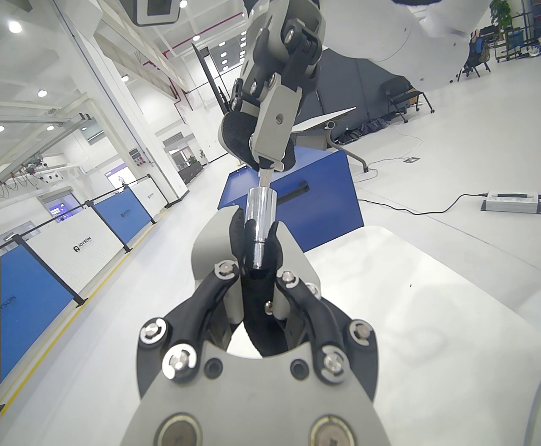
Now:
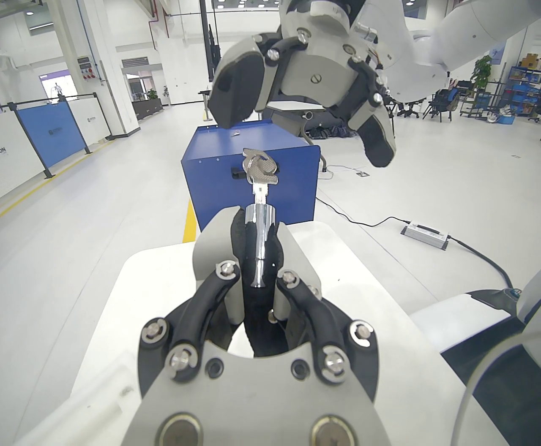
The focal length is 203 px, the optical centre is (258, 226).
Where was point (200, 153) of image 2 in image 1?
[234, 195]
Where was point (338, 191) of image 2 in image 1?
[388, 186]
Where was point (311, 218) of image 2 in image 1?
[361, 224]
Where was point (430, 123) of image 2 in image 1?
[467, 82]
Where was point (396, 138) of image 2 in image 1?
[436, 111]
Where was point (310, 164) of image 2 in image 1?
[340, 169]
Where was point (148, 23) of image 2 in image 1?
[174, 105]
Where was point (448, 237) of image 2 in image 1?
[539, 197]
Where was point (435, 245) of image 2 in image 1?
[527, 211]
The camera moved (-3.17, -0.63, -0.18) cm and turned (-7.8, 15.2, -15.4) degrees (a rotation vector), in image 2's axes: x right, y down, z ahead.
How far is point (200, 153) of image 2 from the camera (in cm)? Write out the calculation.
Same point in image 1: (234, 195)
Lens distortion: small
With the camera's turn undone = (234, 195) rotated by (7.8, -15.2, 15.4) degrees = (189, 150)
Shift in x = 189 − 200 = -11 px
Pixels from centre = 189 − 258 = -69 px
Depth = (focal length × move right − pixels from centre × move ahead) / shift = (203 × (-3.17) − (-69) × (-0.18)) / (-11) = (-643.51 − 12.42) / (-11) = -655.93 / (-11) = 59.6 cm
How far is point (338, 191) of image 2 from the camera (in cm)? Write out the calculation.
Same point in image 1: (388, 186)
Lens distortion: small
With the camera's turn undone = (388, 186) rotated by (7.8, -15.2, 15.4) degrees = (333, 190)
Shift in x = 333 − 338 = -5 px, too small to triangulate
Depth by eye ≈ 213.0 cm
